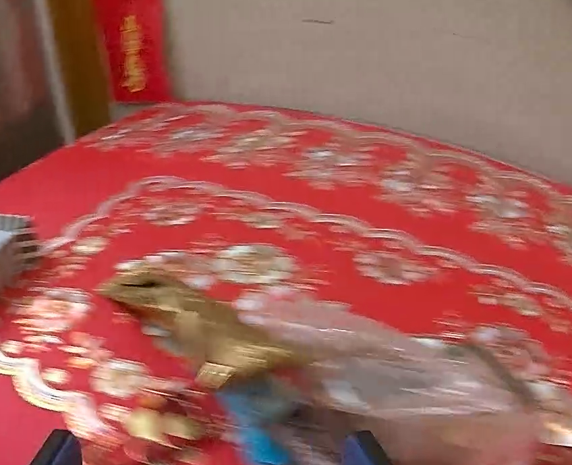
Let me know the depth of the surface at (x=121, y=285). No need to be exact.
27 cm from the camera.
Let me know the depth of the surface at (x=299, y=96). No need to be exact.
67 cm from the camera.
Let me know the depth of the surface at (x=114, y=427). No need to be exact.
19 cm from the camera.
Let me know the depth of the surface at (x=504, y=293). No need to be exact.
31 cm from the camera.
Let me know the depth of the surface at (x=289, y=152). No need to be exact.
51 cm from the camera.
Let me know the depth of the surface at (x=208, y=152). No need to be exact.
51 cm from the camera.
